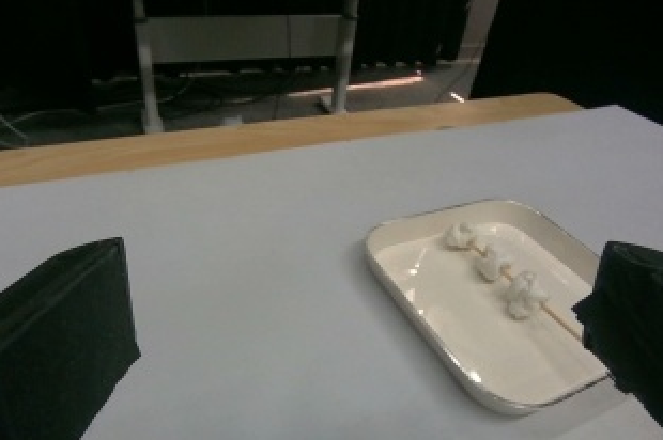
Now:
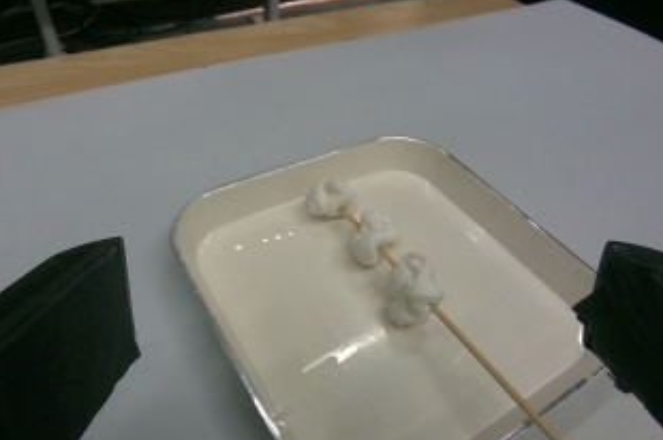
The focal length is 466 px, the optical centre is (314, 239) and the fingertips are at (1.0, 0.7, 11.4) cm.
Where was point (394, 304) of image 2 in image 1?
[512, 304]
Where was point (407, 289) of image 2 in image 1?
[525, 292]
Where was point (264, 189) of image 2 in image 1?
[415, 226]
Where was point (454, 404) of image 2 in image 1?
[556, 367]
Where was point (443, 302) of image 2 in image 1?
[549, 302]
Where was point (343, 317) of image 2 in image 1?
[477, 311]
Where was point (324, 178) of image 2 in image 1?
[457, 221]
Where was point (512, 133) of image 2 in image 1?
[584, 205]
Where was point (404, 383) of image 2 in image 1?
[523, 352]
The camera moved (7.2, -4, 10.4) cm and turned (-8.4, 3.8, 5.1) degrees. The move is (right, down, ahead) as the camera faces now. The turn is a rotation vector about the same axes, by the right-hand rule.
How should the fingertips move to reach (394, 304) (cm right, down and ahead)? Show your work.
In image 1: (512, 304)
Lens distortion: small
Corrected for the turn = (512, 304) rotated by (8.4, -3.8, -5.1) degrees = (477, 219)
Disparity in y = 219 − 304 = -85 px
Pixels from centre = 219 − 239 = -20 px
Depth = (focal length × move down − pixels from centre × move ahead) ÷ disparity = (466 × (-4) − (-20) × 10.4) ÷ (-85) = (-1864 − (-208)) ÷ (-85) = -1656 ÷ (-85) = 19.5 cm
Right of the camera = (x − centre x) × depth ÷ focal length = (394 − 314) × 19.5 ÷ 466 = 3.3 cm
Down from the camera = (y − centre y) × depth ÷ focal length = (304 − 239) × 19.5 ÷ 466 = 2.7 cm
From the fingertips = (right, down, depth) − fingertips = (3.3, 2.7, 19.5) − (1.0, 0.7, 11.4) = (2.3, 2.0, 8.1) cm
Between the fingers? no
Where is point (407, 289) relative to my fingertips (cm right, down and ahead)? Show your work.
In image 1: (525, 292)
Lens distortion: small
Corrected for the turn = (525, 292) rotated by (8.4, -3.8, -5.1) degrees = (489, 206)
Disparity in y = 206 − 289 = -83 px
Pixels from centre = 206 − 239 = -33 px
Depth = (focal length × move down − pixels from centre × move ahead) ÷ disparity = (466 × (-4) − (-33) × 10.4) ÷ (-83) = (-1864 − (-343.2)) ÷ (-83) = -1520.8 ÷ (-83) = 18.3 cm
Right of the camera = (x − centre x) × depth ÷ focal length = (407 − 314) × 18.3 ÷ 466 = 3.7 cm
Down from the camera = (y − centre y) × depth ÷ focal length = (289 − 239) × 18.3 ÷ 466 = 2.0 cm
From the fingertips = (right, down, depth) − fingertips = (3.7, 2.0, 18.3) − (1.0, 0.7, 11.4) = (2.7, 1.3, 6.9) cm
Between the fingers? no
